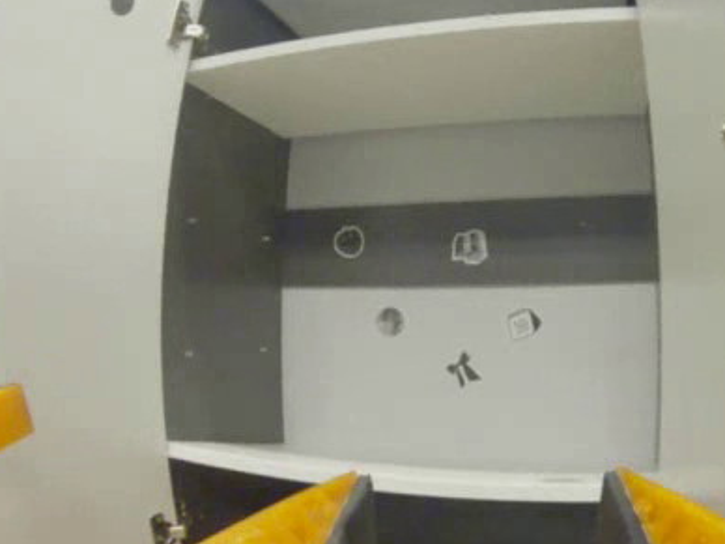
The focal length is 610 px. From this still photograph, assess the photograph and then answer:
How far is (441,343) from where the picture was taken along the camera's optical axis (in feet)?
2.594

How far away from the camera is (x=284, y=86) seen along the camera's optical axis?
65.6cm

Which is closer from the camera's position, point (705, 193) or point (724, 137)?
point (724, 137)

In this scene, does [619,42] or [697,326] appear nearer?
[697,326]

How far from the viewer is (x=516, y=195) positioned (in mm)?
764

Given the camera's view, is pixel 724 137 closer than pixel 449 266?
Yes

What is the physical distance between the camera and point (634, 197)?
0.704 m

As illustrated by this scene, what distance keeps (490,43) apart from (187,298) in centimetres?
45.2

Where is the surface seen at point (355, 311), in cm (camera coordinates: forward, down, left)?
(83.4, 6.2, 1.0)

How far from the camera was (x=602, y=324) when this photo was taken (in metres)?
0.717

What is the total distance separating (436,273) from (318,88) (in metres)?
0.318

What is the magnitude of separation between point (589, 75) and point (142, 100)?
468mm

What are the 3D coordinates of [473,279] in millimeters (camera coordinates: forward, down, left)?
(782, 12, -146)

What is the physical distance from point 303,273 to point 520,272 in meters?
0.309

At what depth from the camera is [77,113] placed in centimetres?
50.1

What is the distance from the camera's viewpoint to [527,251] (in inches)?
29.82

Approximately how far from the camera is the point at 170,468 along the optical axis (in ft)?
2.006

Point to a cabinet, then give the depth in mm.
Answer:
(722, 186), 214 mm
